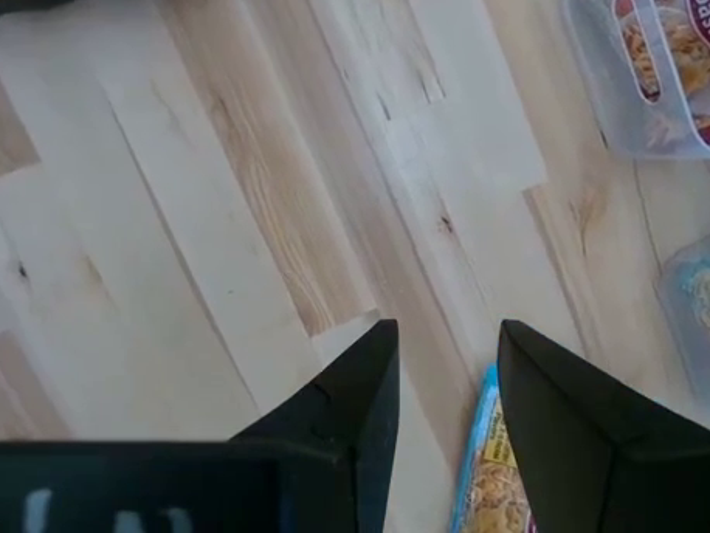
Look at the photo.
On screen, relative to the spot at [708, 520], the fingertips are higher.
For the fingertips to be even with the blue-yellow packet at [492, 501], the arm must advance 13.5cm.
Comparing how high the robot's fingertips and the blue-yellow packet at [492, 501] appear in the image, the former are higher.
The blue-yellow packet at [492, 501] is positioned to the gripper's right.
